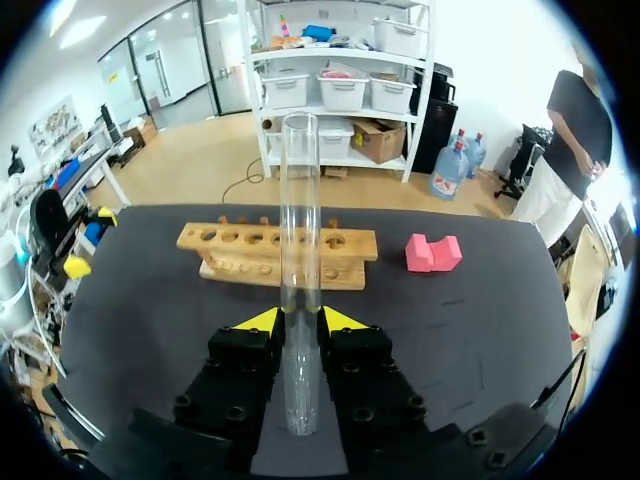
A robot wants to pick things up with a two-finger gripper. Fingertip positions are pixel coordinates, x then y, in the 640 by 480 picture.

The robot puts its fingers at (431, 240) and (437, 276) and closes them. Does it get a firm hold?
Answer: Yes

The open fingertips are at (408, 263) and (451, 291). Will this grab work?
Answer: No

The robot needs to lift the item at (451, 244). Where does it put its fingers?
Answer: [[426, 238], [437, 278]]

